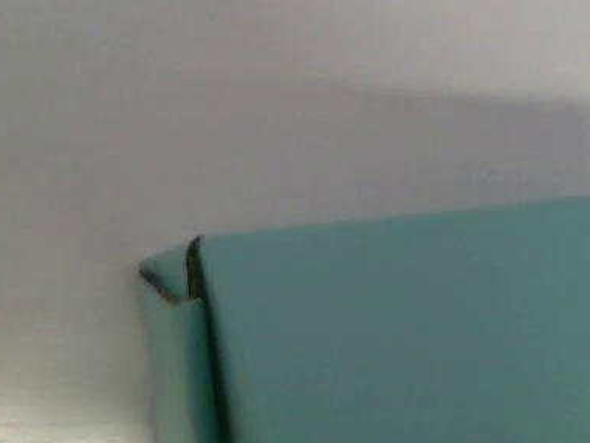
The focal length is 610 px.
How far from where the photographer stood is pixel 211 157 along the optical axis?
14.2 centimetres

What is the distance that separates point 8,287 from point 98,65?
0.050 meters

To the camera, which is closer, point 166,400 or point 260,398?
point 260,398

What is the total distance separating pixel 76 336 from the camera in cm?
13.2

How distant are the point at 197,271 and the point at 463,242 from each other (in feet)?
0.178

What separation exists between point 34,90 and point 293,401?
81 millimetres

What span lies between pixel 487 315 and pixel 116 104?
0.287ft

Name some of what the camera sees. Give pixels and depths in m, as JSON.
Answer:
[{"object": "paper box", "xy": [476, 400], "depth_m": 0.105}]

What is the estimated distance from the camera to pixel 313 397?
9.9cm

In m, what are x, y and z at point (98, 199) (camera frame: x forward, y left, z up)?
(0.131, 0.042, 0.005)

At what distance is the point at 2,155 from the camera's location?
122 millimetres

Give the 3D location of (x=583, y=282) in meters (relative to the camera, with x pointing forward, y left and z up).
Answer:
(0.125, -0.060, -0.013)

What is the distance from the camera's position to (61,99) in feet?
0.414

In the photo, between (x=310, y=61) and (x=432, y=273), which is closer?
(x=432, y=273)

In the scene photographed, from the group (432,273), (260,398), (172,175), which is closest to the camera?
(260,398)

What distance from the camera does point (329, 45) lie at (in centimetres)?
15.2

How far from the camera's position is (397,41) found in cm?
16.1

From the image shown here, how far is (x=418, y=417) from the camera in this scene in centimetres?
10.0
